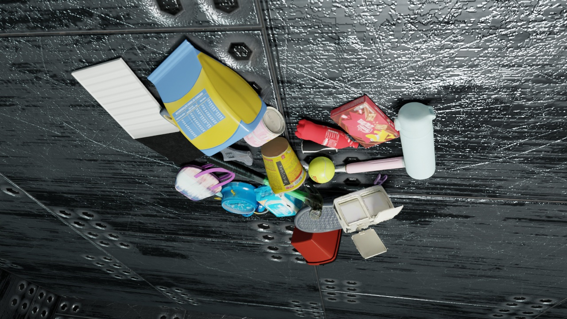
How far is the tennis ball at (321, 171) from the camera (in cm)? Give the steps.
Edges: (307, 170), (335, 170)
Physical span across the view ≈ 6.7 cm
Span in pixels = 335 − 307 = 28 px
Focal length ≈ 410 px
Depth = focal length × physical span / span in pixels = 410 × 6.7 / 28 = 98.1 cm
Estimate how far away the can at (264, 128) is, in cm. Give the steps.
Edges: (278, 110), (252, 146)
Physical span across the view ≈ 9.6 cm
Span in pixels = √((278 − 252)² + (146 − 110)²) = 44 px
Depth = focal length × physical span / span in pixels = 410 × 9.6 / 44 = 89.5 cm
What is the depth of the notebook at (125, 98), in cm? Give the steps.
Edges: (71, 72), (178, 131)
Physical span across the view ≈ 27.1 cm
Span in pixels = √((178 − 71)² + (131 − 72)²) = 122 px
Depth = focal length × physical span / span in pixels = 410 × 27.1 / 122 = 91.1 cm
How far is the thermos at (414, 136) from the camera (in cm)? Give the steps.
Edges: (415, 102), (415, 179)
Physical span across the view ≈ 16.2 cm
Span in pixels = 179 − 102 = 77 px
Depth = focal length × physical span / span in pixels = 410 × 16.2 / 77 = 86.3 cm
